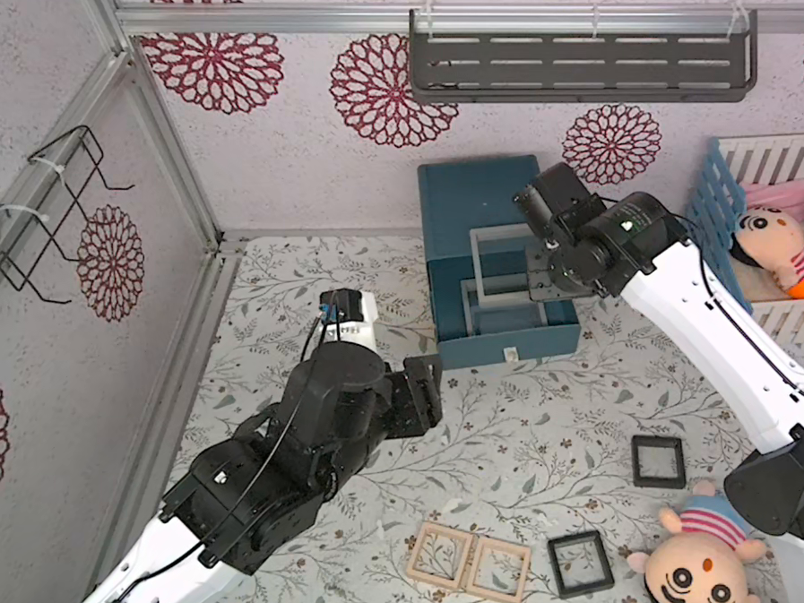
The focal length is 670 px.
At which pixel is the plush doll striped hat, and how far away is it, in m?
(693, 574), 0.764 m
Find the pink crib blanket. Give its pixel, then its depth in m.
(802, 194), 1.140 m
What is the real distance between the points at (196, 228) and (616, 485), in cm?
87.8
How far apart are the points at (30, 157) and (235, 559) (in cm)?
62.2
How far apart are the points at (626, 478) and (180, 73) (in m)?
0.905
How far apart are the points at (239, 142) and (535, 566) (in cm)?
82.1
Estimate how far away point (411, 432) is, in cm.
61.1
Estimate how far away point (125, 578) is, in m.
0.435
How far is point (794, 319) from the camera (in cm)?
103.2
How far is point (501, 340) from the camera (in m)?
0.847
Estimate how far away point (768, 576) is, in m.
0.850
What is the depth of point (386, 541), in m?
0.881
